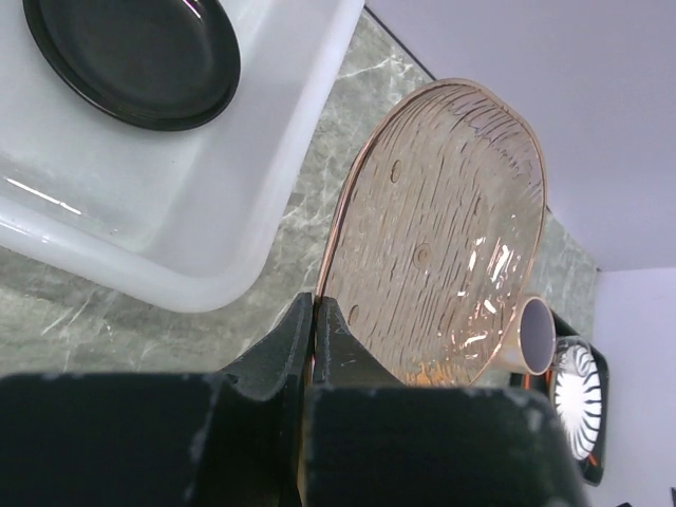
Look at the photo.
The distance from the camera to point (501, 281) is 8.8 inches.
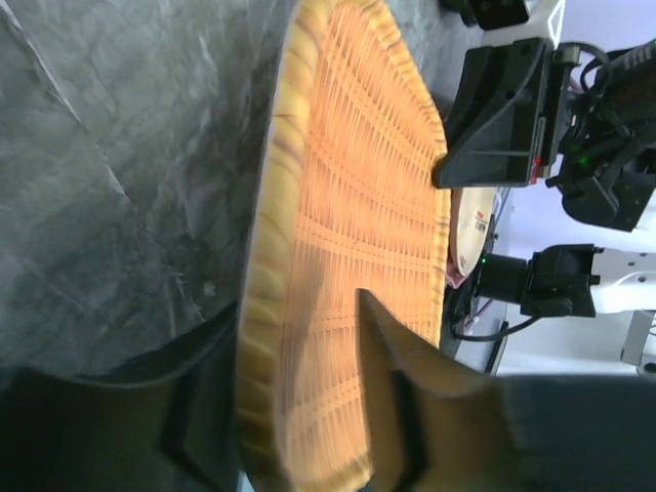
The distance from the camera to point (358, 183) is 7.4 inches.
